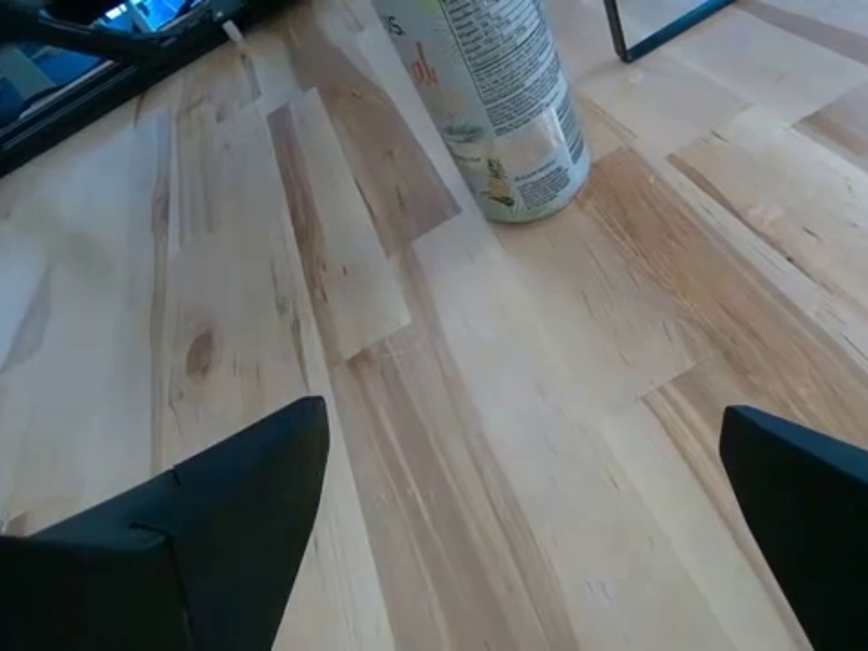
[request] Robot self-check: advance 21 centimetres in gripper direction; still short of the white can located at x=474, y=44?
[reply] No
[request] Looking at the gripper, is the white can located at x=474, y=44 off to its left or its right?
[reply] Left
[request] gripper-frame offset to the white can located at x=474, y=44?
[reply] 1.3 centimetres to the left, 7.6 centimetres up and 12.7 centimetres forward
